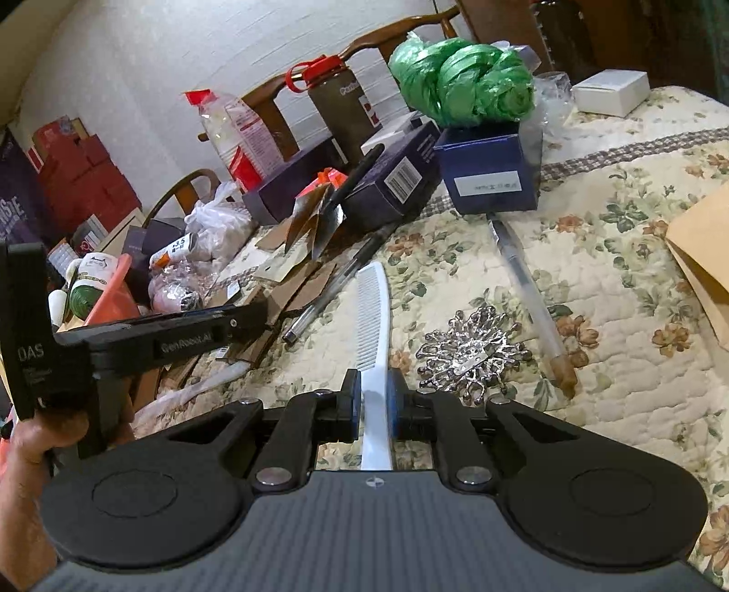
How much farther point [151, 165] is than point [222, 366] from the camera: one hundred nine centimetres.
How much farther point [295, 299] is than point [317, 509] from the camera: twenty-one centimetres.
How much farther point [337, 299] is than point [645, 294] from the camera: twelve centimetres.
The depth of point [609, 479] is five centimetres.
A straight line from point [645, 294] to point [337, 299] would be twenty centimetres long.
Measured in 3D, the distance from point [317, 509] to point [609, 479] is five centimetres.
